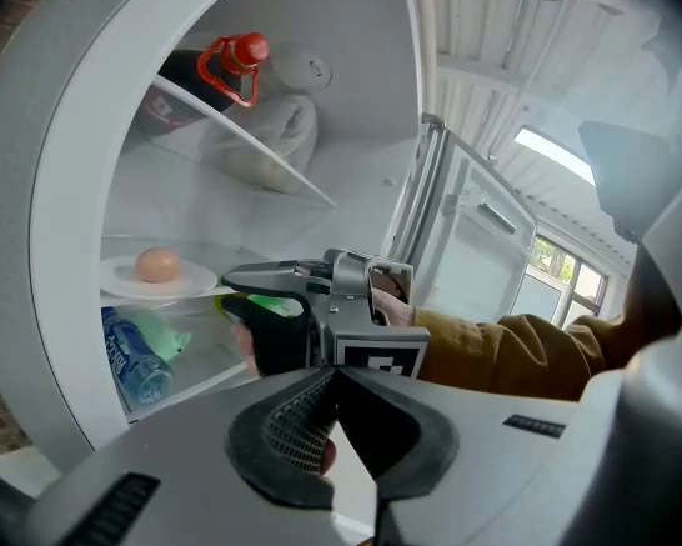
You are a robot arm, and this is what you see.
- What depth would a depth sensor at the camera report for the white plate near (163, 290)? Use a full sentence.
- Along the camera's viewing axis, the white plate near (163, 290) is 151 mm out.
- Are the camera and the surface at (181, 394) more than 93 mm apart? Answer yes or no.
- yes
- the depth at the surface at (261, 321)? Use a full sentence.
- The surface at (261, 321) lies at roughly 153 mm from the camera.
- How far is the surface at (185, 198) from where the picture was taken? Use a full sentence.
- The distance from the camera to the surface at (185, 198) is 356 mm.
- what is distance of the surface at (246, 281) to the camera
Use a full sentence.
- The camera is separated from the surface at (246, 281) by 164 mm.
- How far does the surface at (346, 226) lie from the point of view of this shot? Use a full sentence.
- From the look of it, the surface at (346, 226) is 441 mm from the camera.
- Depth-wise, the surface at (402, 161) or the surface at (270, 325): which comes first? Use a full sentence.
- Looking at the surface at (402, 161) and the surface at (270, 325), the camera sits closer to the surface at (270, 325).
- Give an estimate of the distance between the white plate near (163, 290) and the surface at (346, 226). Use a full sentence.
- The white plate near (163, 290) and the surface at (346, 226) are 373 mm apart.
